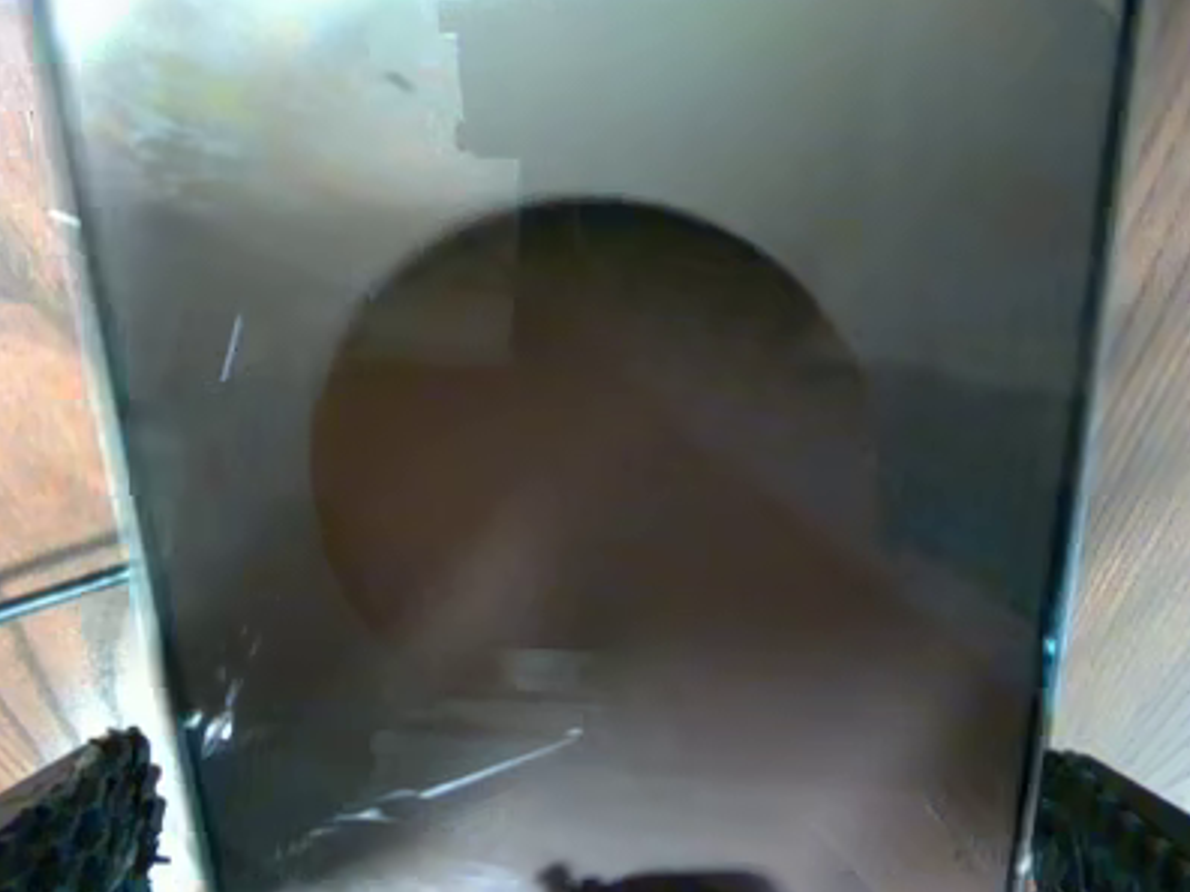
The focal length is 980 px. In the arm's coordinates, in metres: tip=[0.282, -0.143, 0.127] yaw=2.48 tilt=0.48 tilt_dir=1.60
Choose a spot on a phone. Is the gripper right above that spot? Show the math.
Phone: pixel (659, 728)
Where the gripper would land: (608, 805)
Gap right in the image ≈ 0.006 m
Gap up in the image ≈ 0.011 m
Image right, in the arm's axes = (cos(yaw), sin(yaw)) = (cos(2.48), sin(2.48)) = (-0.789, 0.614)
Image up, in the arm's axes = (-sin(yaw), cos(yaw)) = (-0.614, -0.789)
Move = gap right × image right + gap up × image up = 0.006 × (-0.789, 0.614) + 0.011 × (-0.614, -0.789) = (-0.011, -0.005) m
New position = tip + move = (0.282, -0.143) + (-0.011, -0.005) = (0.271, -0.148) m
Length of the move = √((-0.011)² + (-0.005)²) = 0.012 m
Lined up (within 0.02 m)? 0.012 < 0.02, so yes
